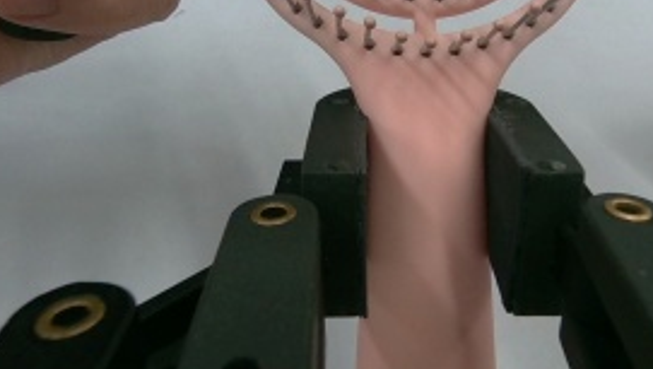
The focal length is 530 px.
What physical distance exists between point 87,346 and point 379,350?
0.05 metres

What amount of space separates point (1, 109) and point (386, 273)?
0.820 feet

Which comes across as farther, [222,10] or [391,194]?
[222,10]

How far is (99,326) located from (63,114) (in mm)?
228

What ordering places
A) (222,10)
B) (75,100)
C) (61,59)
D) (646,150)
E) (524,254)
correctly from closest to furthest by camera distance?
1. (524,254)
2. (61,59)
3. (646,150)
4. (75,100)
5. (222,10)

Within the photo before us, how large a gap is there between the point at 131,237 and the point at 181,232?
19mm

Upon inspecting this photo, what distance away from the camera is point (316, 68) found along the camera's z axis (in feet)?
0.89

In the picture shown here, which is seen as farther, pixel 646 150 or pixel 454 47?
pixel 646 150

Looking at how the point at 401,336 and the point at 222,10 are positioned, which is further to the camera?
the point at 222,10

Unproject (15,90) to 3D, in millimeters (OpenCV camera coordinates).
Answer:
(-155, -48, 277)

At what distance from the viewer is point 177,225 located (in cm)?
21.0

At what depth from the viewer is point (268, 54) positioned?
0.927 feet

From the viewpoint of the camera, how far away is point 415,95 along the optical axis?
8.1 cm

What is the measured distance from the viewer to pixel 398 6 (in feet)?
0.27

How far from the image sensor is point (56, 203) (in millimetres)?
223

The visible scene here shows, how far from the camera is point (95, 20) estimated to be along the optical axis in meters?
0.13

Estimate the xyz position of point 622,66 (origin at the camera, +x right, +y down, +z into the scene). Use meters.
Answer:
(0.155, -0.061, 0.254)

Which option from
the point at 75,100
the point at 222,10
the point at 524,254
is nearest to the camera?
the point at 524,254

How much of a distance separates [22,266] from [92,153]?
5.8 cm

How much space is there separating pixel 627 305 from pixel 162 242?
0.579 ft

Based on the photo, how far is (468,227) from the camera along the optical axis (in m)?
0.08

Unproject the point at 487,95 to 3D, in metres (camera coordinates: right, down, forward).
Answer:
(0.026, -0.014, 0.081)

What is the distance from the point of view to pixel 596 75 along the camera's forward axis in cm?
25.1
